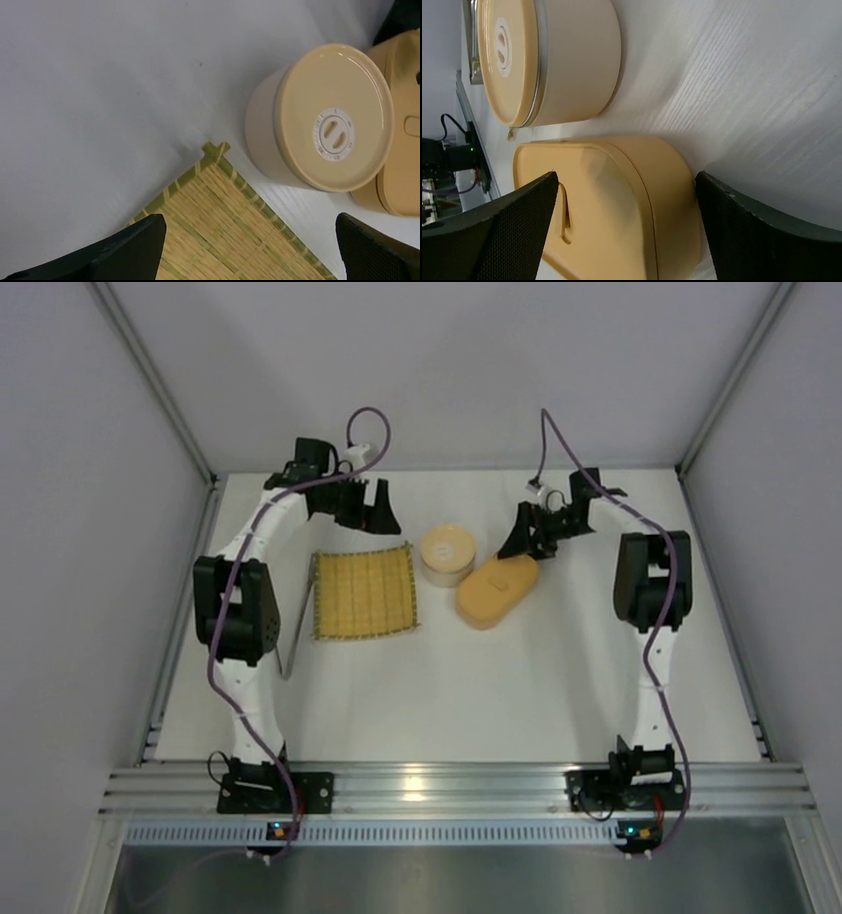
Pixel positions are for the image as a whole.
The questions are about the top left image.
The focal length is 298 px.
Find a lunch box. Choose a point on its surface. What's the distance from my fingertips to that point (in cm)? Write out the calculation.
Where the fingertips would meet: at (247, 221), depth ≈ 14.9 cm
Lunch box: at (418, 144), depth ≈ 30.4 cm
Ahead = object depth - fingertip depth = 30.4 - 14.9 = 15.5 cm
Right of the fingertips ≈ 17.8 cm
Down from the fingertips ≈ -5.9 cm
Distance = √(ahead² + right² + down²) = √(15.5² + 17.8² + (-5.9)²) = 24.3 cm
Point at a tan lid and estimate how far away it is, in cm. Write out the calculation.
Pixel: (333, 117)
Edge pixels: (333, 44), (333, 191)
Size in the image = 191 - 44 = 147 px
Actual size ≈ 11.2 cm
Distance from the camera = focal length · actual size / size in the image = 298 · 11.2 / 147 = 22.7 cm
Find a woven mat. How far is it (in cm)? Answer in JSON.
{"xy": [226, 266], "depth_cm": 26.9}
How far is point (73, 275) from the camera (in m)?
0.077
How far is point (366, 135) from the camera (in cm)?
24.8
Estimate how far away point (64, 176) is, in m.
0.216
